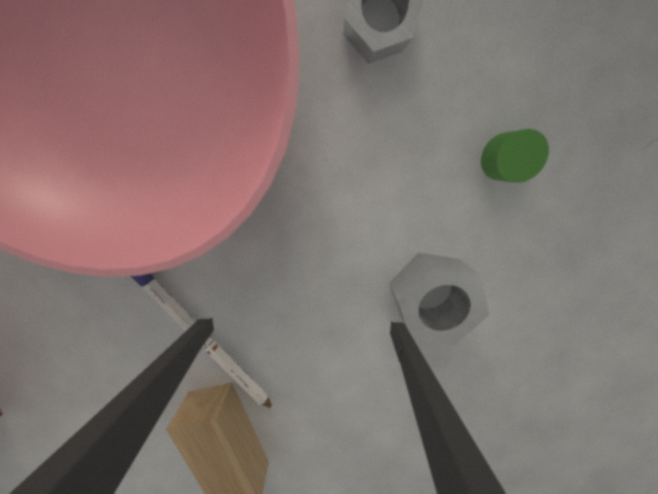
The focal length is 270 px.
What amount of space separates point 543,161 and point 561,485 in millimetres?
238

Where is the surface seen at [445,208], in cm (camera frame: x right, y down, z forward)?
(5.7, -1.9, 13.1)

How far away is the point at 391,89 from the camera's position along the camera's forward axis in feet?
0.377

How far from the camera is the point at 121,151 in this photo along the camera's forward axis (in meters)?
0.118

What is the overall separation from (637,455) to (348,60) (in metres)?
0.312

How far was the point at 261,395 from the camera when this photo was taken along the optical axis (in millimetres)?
159

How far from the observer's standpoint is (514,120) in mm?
119

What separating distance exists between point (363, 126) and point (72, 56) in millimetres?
121

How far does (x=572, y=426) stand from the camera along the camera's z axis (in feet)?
0.579

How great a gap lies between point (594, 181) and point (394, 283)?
0.349 feet

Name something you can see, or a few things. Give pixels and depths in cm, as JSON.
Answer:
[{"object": "block", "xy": [219, 442], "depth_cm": 14.5}, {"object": "nut", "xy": [451, 310], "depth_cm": 13.8}, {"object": "pencil", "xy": [210, 346], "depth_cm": 14.7}, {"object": "cap", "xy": [515, 155], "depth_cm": 11.1}, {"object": "bowl", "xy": [139, 127], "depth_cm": 11.5}]

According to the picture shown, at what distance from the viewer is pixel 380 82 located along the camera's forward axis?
0.114 meters

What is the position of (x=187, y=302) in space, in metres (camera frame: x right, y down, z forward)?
(-0.077, 0.030, 0.146)

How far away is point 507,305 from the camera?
148 millimetres

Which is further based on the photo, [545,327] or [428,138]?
[545,327]

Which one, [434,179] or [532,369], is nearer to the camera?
[434,179]

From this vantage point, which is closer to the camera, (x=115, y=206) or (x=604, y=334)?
(x=115, y=206)

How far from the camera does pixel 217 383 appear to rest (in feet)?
0.537
